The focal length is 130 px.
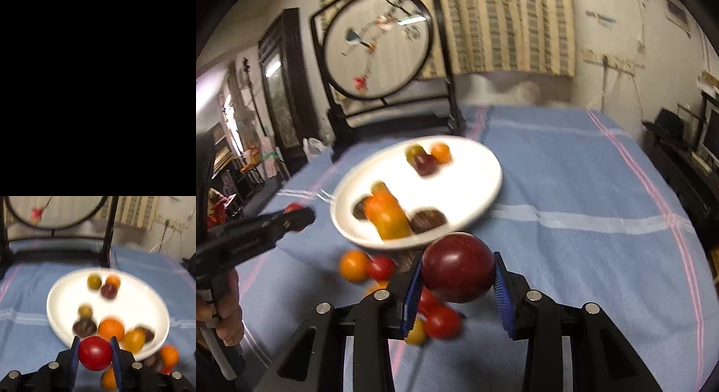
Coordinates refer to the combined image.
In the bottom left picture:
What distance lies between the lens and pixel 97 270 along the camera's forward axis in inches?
14.10

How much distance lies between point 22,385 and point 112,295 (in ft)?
0.853

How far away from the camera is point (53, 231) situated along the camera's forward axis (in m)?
0.347

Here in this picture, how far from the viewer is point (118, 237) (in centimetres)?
106.1

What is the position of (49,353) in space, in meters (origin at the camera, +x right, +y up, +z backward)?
(-0.080, -0.096, -0.190)

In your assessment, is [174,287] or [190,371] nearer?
[190,371]

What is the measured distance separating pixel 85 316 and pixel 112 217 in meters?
0.301

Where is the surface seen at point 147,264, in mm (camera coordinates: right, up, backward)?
(216, 131, -544)

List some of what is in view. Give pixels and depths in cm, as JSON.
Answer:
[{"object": "red tomato", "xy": [95, 352], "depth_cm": 9.6}]

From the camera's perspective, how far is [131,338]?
0.605 ft

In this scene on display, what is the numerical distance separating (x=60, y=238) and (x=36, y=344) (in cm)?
30.5

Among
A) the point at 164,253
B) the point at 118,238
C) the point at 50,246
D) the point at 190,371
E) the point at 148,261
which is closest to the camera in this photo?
the point at 190,371

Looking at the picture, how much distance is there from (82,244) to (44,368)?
59.6 cm

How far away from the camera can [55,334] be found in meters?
0.222

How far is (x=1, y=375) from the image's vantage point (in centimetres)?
13.6

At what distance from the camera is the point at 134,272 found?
0.463 m

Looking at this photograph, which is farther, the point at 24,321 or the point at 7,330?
the point at 24,321

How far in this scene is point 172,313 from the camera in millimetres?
319
